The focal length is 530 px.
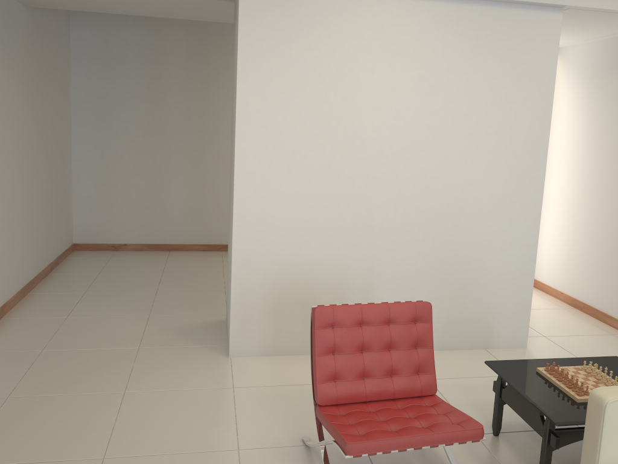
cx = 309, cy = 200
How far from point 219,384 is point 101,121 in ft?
14.7

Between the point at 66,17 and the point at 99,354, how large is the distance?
4.41 meters

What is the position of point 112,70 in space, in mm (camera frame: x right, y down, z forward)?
(-2510, -1660, 6827)

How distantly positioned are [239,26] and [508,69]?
207 cm

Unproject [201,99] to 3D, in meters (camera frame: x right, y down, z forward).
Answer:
(-1.42, -1.33, 7.08)

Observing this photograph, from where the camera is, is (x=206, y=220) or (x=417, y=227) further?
(x=206, y=220)

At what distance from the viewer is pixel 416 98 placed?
13.2 ft

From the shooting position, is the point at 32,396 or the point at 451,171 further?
the point at 451,171

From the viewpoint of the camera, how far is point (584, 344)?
15.2 ft

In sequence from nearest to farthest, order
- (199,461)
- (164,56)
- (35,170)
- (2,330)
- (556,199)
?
(199,461), (2,330), (35,170), (556,199), (164,56)

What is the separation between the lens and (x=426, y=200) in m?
4.17

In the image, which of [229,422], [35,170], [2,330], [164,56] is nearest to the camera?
[229,422]

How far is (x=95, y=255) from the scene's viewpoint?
6840 millimetres

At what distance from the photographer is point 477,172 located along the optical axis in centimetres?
421

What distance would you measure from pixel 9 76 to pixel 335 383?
3.94 metres

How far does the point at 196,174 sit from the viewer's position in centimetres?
720

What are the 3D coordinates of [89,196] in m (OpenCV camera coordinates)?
(-2.87, -0.06, 7.00)

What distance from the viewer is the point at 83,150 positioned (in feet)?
22.6

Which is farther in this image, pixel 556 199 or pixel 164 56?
pixel 164 56

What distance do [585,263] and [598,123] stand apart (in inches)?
56.4

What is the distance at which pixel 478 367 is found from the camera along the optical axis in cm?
410

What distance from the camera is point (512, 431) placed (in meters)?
3.22

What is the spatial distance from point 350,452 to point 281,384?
1399 mm
